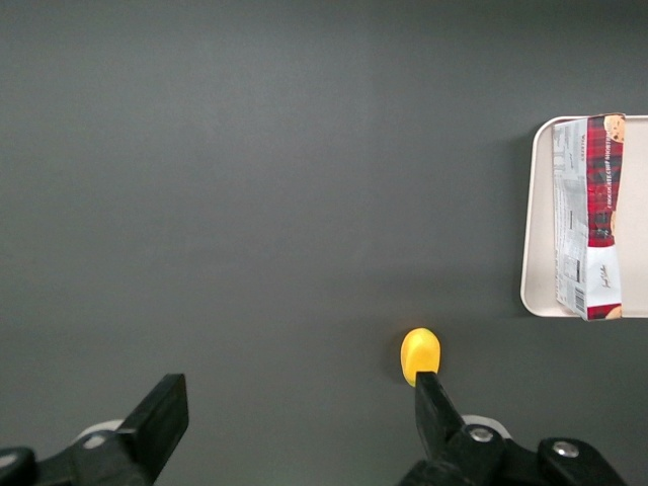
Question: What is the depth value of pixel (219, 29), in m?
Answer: Its depth is about 0.503 m.

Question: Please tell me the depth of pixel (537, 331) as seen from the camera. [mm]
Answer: Its depth is about 552 mm.

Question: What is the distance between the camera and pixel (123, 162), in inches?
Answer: 21.2 in, roughly.

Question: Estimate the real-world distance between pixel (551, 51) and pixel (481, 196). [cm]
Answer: It comes to 19.8 cm.

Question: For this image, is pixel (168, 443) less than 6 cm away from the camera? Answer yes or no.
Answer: No

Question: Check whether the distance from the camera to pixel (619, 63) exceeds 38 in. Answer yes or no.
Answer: No

